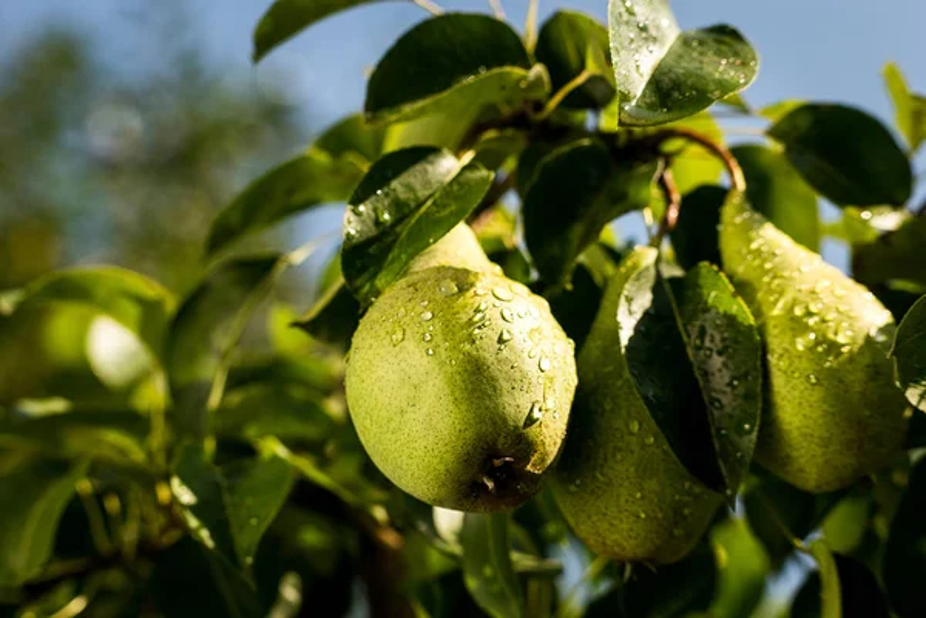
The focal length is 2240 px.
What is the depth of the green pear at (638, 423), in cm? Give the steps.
Opposite edges: (614, 274), (685, 555)
True size ≈ 9.3 cm
Size in the image = √((685 − 614)² + (555 − 274)²) = 290 px
Depth = focal length × true size ÷ size in the image = 2240 × 9.3 ÷ 290 = 71.8 cm
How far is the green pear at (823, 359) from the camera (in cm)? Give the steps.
Opposite edges: (742, 193), (795, 486)
True size ≈ 9.6 cm
Size in the image = √((795 − 742)² + (486 − 193)²) = 298 px
Depth = focal length × true size ÷ size in the image = 2240 × 9.6 ÷ 298 = 72.2 cm
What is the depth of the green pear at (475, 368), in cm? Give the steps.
Opposite edges: (375, 299), (550, 468)
True size ≈ 7.4 cm
Size in the image = √((550 − 375)² + (468 − 299)²) = 243 px
Depth = focal length × true size ÷ size in the image = 2240 × 7.4 ÷ 243 = 68.2 cm
